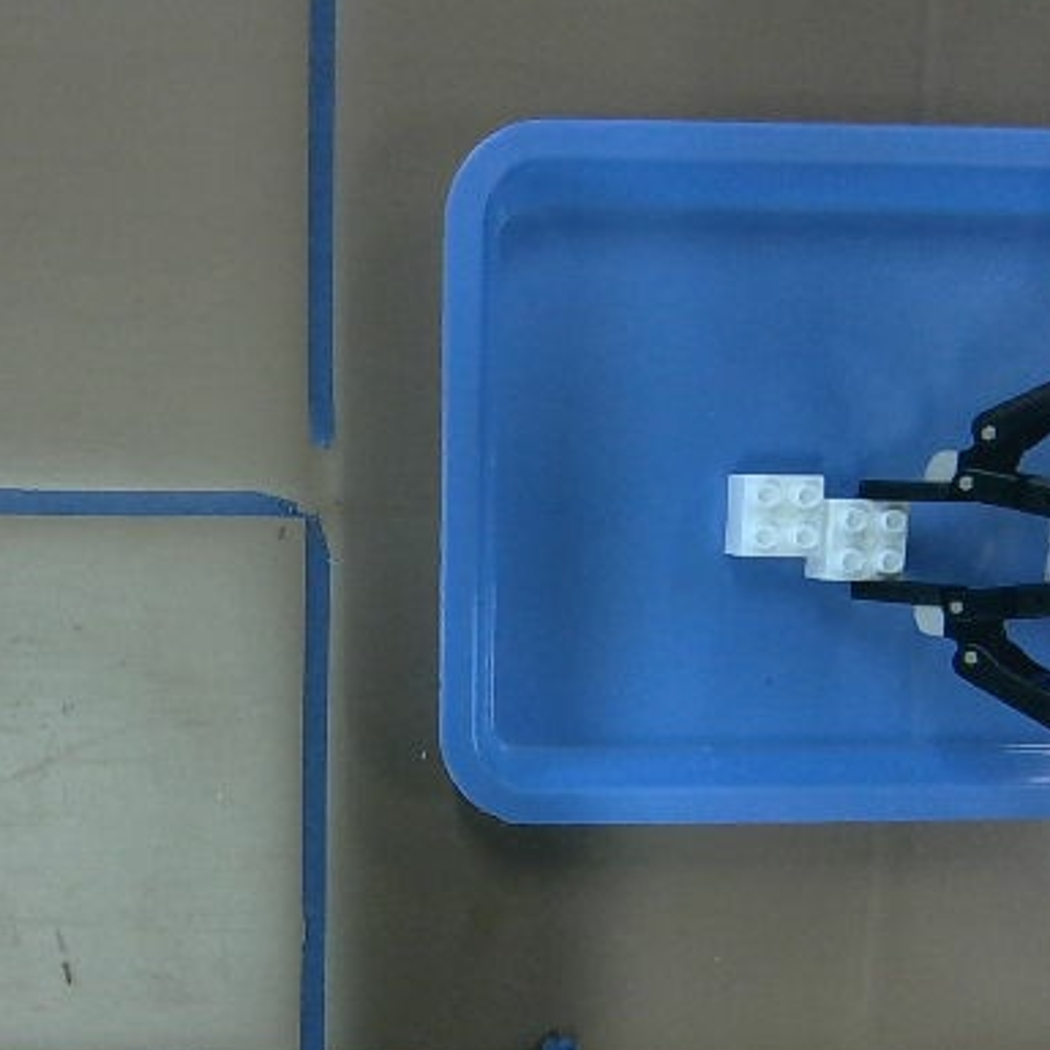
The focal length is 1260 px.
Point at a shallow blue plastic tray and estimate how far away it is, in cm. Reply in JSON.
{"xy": [685, 304], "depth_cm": 50.3}
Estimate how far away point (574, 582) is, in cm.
51.5
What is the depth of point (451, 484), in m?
0.48
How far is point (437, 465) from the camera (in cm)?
50.7
